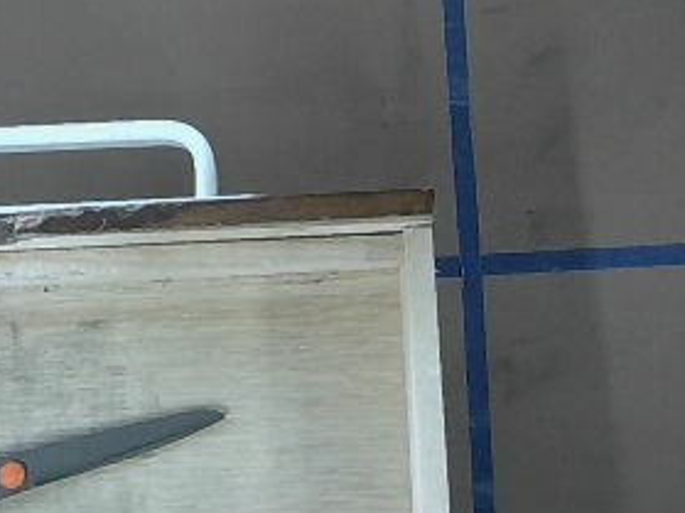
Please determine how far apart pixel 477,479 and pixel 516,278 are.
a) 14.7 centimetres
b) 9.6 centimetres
b)

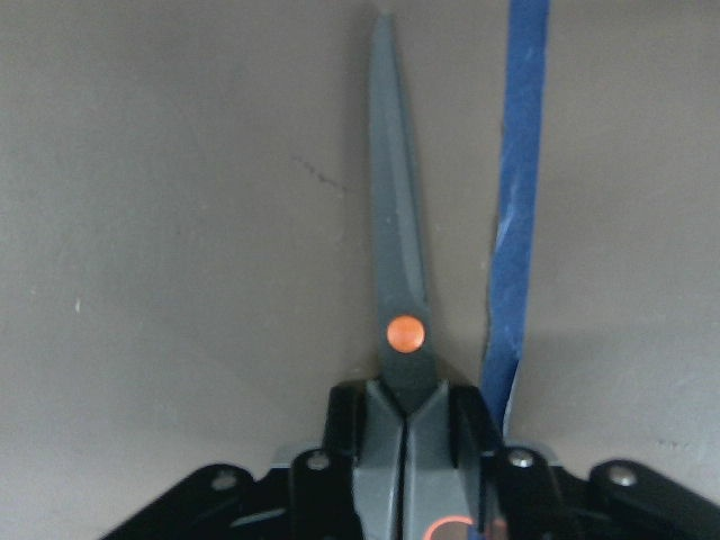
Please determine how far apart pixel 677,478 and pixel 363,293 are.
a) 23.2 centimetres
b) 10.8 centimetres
b)

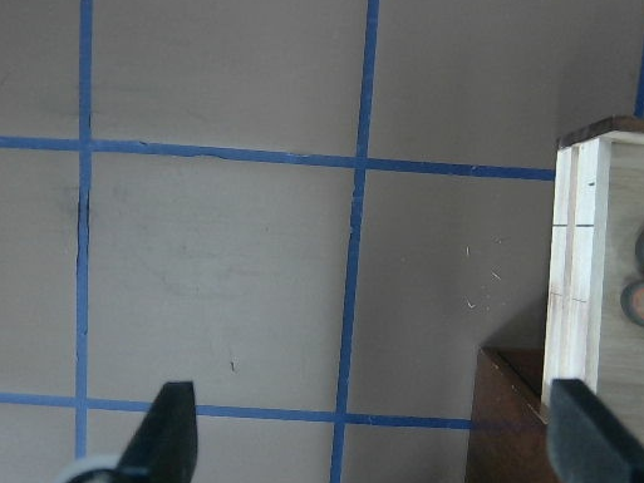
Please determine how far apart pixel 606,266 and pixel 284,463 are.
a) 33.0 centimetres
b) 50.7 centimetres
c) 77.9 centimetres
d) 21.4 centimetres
a)

